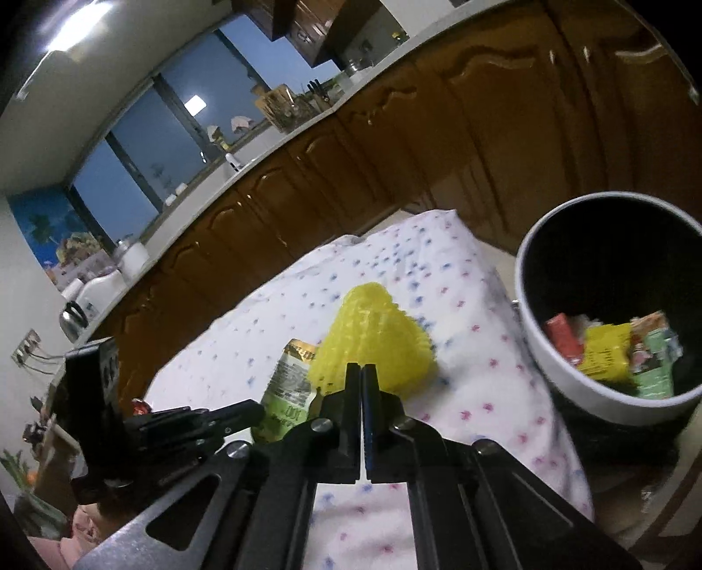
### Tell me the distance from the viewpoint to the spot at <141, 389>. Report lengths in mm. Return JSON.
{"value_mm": 804}

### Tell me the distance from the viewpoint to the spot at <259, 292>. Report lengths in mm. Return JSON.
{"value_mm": 716}

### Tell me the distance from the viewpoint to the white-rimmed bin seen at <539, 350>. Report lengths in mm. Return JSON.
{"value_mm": 136}

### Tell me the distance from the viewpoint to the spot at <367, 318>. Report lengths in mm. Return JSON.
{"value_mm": 175}

